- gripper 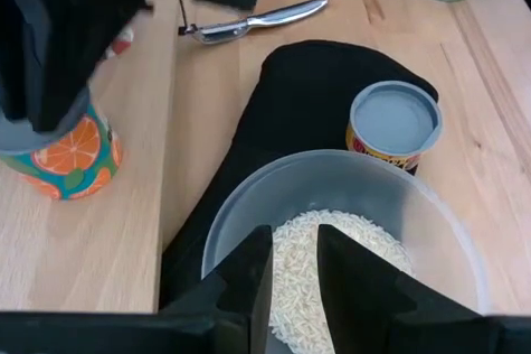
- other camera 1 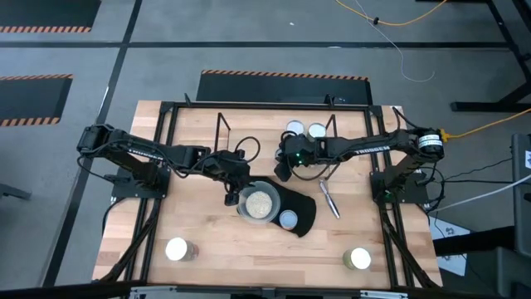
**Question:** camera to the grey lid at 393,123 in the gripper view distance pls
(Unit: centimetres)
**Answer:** about 26.7 cm

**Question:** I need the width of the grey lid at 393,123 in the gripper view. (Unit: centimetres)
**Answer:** about 6.5 cm

